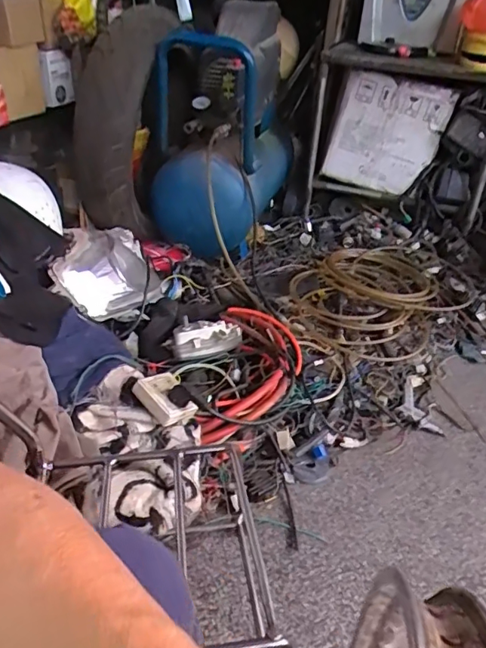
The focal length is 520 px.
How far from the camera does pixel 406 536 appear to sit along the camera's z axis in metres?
0.80

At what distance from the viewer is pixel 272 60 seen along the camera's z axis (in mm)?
1602

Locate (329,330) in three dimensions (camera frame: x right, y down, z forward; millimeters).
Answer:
(196, 15, 1180)

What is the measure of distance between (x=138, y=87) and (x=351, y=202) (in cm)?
77.7

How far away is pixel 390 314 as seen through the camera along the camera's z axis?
1.25 metres

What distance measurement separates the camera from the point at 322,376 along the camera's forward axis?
40.41 inches

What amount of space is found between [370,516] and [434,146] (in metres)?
1.25

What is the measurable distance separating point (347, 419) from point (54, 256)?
1.998 feet

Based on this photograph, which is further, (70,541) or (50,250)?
(50,250)

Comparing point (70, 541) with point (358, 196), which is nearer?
point (70, 541)

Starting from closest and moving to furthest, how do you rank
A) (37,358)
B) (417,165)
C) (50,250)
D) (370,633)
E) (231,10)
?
(370,633) < (37,358) < (50,250) < (231,10) < (417,165)

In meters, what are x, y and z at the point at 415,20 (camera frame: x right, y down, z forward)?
(0.599, -1.052, 1.805)

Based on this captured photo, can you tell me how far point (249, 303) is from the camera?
1.21 metres

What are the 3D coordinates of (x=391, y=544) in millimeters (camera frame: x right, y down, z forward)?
(226, 336, 790)

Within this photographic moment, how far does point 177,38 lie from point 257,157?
0.36 meters

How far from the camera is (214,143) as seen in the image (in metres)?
1.41

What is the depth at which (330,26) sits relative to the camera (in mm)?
1900

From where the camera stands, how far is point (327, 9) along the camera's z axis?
1960 millimetres

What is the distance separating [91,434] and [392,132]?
1.34 m

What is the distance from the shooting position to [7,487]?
236 millimetres

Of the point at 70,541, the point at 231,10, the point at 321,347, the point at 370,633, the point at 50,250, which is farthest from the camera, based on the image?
the point at 231,10

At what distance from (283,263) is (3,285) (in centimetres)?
78.6

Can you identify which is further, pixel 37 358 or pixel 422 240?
pixel 422 240
